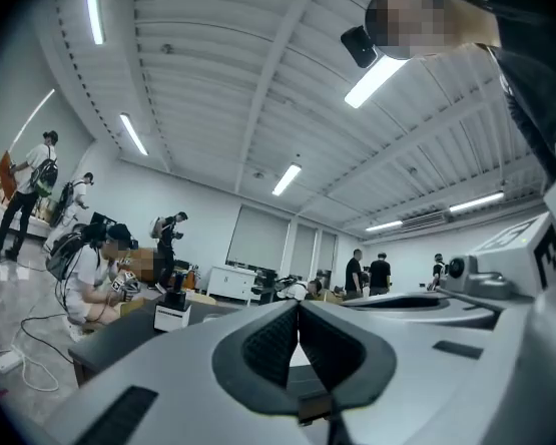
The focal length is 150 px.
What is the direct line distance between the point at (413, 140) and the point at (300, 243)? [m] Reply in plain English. ~3.75 m
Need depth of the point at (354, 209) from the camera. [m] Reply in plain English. Around 3.75 m.
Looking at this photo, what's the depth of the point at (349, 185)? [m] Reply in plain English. 2.96 m from the camera.
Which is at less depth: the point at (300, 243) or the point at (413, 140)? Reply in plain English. Closer: the point at (413, 140)
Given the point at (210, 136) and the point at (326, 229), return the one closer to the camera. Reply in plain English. The point at (210, 136), by the look of it.
